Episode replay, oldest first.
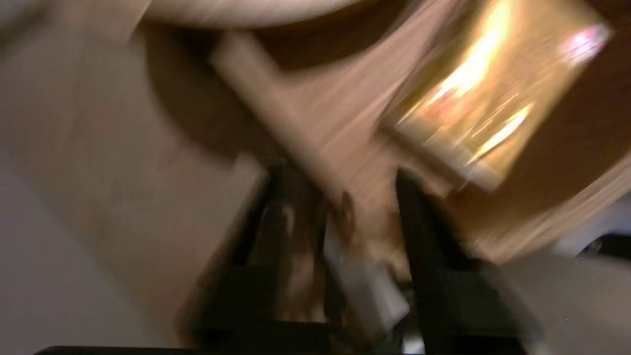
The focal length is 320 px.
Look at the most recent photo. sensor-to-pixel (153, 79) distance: 76.7 cm
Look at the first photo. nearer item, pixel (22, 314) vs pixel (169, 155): pixel (22, 314)
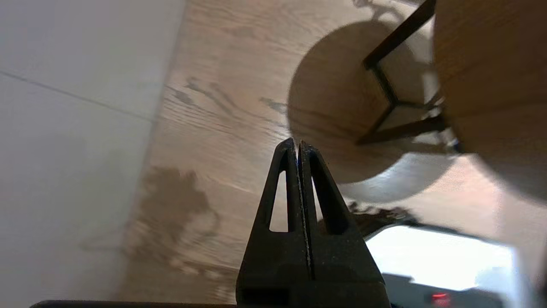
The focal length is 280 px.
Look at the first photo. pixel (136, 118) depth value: 77.7 cm
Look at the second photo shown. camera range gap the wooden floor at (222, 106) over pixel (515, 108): 56.1 cm
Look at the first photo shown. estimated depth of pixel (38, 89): 74.7 cm
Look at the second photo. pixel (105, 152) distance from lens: 64.0 cm
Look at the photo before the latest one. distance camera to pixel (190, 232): 83.0 cm
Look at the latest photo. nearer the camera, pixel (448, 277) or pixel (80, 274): pixel (448, 277)
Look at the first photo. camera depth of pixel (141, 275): 83.1 cm
